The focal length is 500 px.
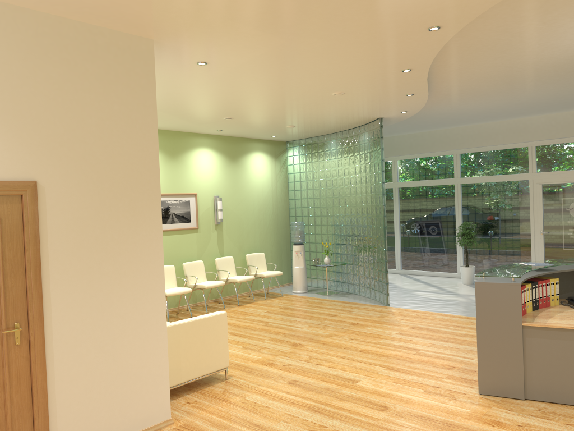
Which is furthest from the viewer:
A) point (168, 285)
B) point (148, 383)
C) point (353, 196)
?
point (353, 196)

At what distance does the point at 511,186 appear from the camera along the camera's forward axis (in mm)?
10814

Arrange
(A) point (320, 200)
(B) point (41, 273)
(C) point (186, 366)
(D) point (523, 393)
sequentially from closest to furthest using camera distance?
(B) point (41, 273), (D) point (523, 393), (C) point (186, 366), (A) point (320, 200)

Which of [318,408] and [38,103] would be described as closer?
[38,103]

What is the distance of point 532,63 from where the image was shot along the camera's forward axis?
20.1ft

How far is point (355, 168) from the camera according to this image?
9.92 metres

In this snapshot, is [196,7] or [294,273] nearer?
[196,7]

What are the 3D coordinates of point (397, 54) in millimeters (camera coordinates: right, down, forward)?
(1122, -1627, 5036)

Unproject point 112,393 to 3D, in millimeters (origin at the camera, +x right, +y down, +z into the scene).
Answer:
(-1390, 1422, 3971)

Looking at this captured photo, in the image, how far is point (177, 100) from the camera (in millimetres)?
6755

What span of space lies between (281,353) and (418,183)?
7.30 metres

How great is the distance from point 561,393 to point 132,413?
374cm

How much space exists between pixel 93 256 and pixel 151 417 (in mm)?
1477

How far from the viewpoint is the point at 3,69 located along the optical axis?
342 centimetres

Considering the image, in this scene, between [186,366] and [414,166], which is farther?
[414,166]

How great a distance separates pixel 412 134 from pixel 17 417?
10.6m

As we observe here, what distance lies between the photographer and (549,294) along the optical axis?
517 cm

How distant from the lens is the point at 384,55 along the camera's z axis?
16.6ft

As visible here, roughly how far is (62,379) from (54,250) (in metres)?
0.96

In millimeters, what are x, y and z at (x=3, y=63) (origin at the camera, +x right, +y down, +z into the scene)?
(-1950, -1044, 3421)

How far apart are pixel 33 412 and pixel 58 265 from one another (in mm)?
1038

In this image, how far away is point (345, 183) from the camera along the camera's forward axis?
33.6 ft

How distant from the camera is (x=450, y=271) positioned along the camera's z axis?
1184cm
